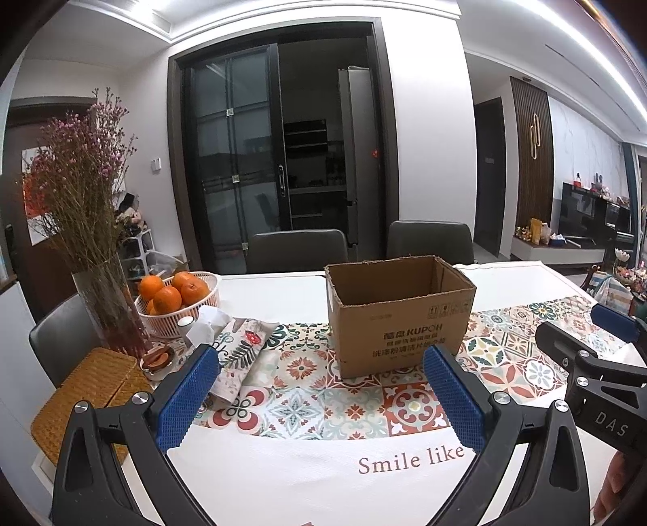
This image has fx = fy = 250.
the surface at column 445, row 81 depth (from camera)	3.6 feet
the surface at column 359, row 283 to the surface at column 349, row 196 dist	4.7 feet
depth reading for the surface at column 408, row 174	4.6 feet
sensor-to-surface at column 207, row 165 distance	5.1 feet
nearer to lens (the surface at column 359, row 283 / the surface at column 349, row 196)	The surface at column 359, row 283
